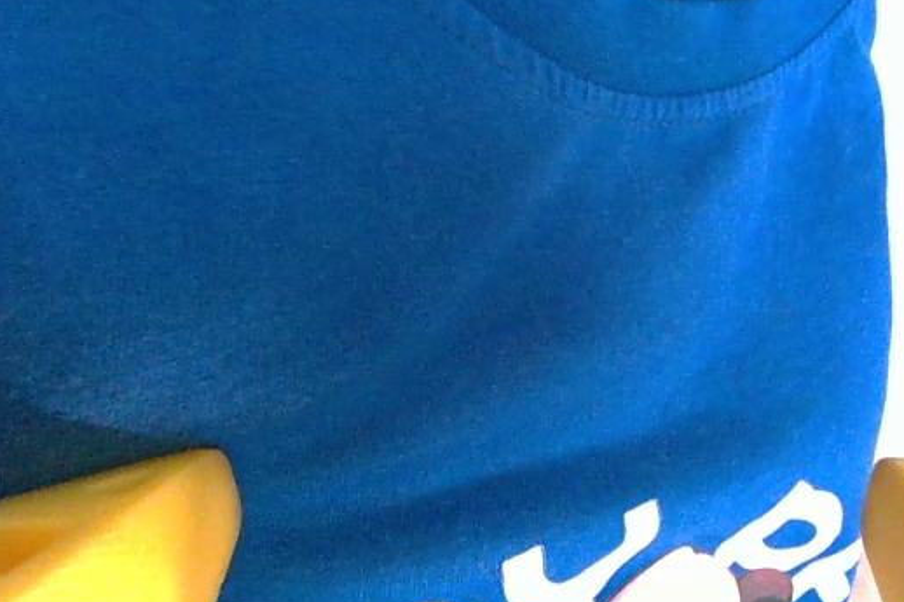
**What side-to-side motion aligns the claw with the t-shirt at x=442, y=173, in centimeters? Format: JSON Positive means right.**
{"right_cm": -1.7}

**If I'm looking through this camera, how far away is the t-shirt, in centimeters? Format: JSON**
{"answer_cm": 11.2}

**In this camera frame, is the t-shirt above or below where the gripper is pointing, i.e. should it move up or down? Format: JSON**
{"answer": "up"}

